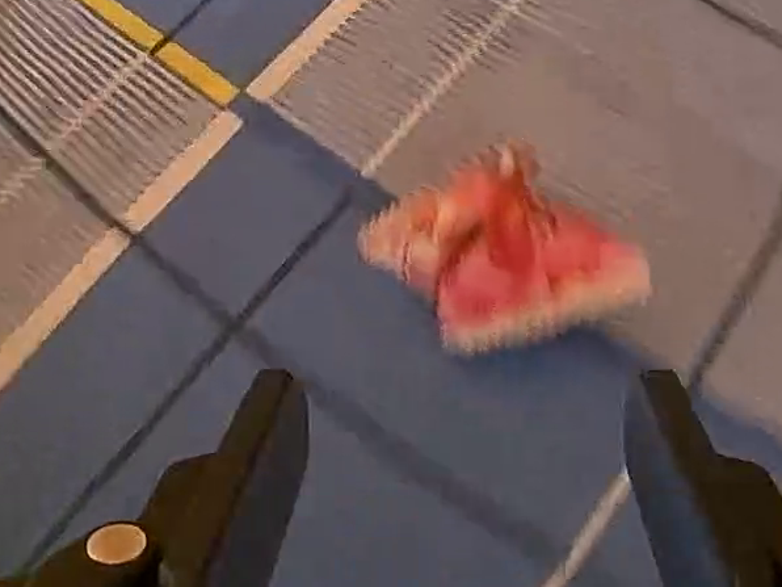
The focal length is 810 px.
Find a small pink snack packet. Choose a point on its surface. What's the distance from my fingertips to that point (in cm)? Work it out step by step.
Where the fingertips would meet: at (470, 396), depth ≈ 12.9 cm
Small pink snack packet: at (503, 261), depth ≈ 16.4 cm
Ahead = object depth - fingertip depth = 16.4 - 12.9 = 3.5 cm
Right of the fingertips ≈ 0.7 cm
Down from the fingertips ≈ -1.8 cm
Straight-line distance = sqrt(ahead^2 + right^2 + down^2) = sqrt(3.5^2 + 0.7^2 + (-1.8)^2) = 4.0 cm
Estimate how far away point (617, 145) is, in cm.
20.5
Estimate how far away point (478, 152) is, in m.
0.204
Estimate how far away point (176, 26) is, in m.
0.225
